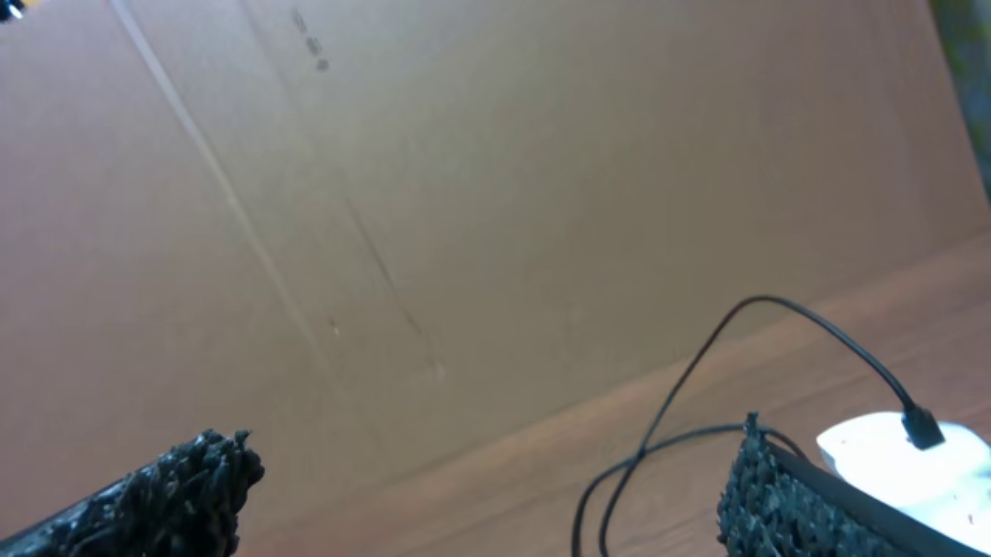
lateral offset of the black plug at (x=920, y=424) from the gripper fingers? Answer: 0.233 m to the right, more or less.
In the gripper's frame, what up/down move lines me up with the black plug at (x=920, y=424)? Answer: It's 0.115 m down in the gripper's frame.
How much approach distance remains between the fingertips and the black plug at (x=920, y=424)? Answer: Close to 0.143 m.
